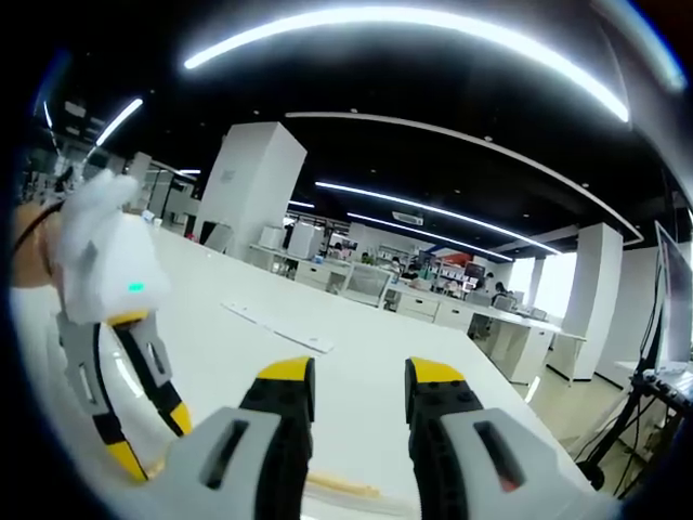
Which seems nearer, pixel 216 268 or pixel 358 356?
pixel 358 356

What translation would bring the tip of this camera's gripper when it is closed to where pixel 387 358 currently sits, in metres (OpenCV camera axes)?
(0.050, 0.162, 0.358)

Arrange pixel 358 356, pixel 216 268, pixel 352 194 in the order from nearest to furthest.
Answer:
1. pixel 358 356
2. pixel 216 268
3. pixel 352 194

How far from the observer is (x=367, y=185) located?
466.2 centimetres

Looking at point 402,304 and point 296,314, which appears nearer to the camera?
point 296,314

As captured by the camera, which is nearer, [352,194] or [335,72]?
[335,72]

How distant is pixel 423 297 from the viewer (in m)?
2.31

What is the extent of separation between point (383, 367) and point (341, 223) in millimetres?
4701

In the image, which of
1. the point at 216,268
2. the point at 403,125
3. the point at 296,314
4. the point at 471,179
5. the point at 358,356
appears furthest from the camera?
the point at 471,179

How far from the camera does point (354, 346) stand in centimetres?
51.2

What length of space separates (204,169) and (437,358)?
169.47 inches

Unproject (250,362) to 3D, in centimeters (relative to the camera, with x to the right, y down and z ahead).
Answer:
(-17.0, 15.5, 30.2)

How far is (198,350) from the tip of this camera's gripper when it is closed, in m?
0.30

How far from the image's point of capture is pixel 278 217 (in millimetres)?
3501

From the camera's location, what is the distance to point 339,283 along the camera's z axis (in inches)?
102.00

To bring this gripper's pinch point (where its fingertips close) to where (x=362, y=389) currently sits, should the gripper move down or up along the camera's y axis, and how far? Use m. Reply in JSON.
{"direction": "down", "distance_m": 0.149}

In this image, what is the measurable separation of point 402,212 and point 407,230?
15.25 inches

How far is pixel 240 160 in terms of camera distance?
9.248ft

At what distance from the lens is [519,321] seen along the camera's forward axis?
2.31m

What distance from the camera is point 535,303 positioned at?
4.11 meters

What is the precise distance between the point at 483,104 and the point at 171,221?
22.189 feet

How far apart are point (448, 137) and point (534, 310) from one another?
13.312ft

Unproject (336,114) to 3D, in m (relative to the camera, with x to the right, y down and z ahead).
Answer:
(-0.297, -1.837, 2.400)

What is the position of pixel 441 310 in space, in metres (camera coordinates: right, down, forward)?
(0.845, 0.501, 2.248)

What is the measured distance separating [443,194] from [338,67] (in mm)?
2960

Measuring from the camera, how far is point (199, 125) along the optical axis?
9.904ft

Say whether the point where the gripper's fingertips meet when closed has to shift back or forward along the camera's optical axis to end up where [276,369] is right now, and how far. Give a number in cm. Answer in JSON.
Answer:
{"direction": "back", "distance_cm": 3.9}
